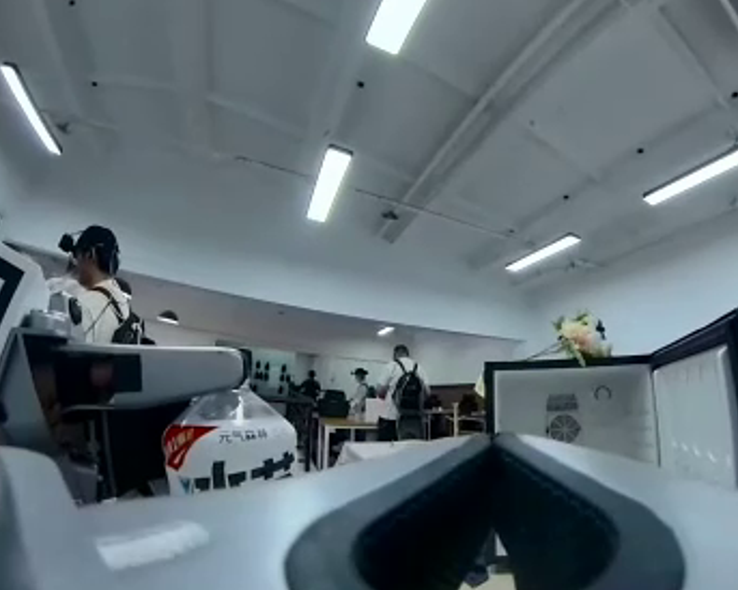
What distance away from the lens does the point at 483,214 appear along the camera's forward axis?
13.375 feet

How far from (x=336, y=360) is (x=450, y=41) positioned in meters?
4.744

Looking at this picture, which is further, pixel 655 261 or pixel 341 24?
pixel 655 261

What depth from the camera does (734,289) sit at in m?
2.085

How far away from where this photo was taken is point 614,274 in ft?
12.439

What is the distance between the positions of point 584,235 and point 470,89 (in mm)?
2855

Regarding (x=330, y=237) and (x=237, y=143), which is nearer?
(x=237, y=143)

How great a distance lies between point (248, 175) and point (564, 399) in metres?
4.836

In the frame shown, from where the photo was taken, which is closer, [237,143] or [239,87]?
[239,87]

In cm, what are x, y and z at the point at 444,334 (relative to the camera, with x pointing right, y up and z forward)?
(128.3, -71.3, 563.1)

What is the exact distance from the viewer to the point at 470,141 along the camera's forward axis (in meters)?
2.914

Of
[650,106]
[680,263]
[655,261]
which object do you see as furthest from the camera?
[655,261]

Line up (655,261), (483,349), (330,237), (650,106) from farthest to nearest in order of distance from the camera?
(483,349)
(330,237)
(655,261)
(650,106)

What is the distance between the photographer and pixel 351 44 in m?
2.309

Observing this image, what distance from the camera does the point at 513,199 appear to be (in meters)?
3.647

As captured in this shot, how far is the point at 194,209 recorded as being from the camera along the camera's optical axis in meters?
4.592

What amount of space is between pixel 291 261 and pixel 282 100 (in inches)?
86.88

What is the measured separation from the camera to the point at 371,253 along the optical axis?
4.962 m

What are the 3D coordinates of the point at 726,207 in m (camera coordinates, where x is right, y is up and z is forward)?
(4.107, 1.034, 2.209)

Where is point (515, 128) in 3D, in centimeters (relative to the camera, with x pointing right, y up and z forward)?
(127.5, 158.7, 259.6)

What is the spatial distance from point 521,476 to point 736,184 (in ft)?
14.671

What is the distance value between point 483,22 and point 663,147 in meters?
2.213

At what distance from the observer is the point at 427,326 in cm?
500.6
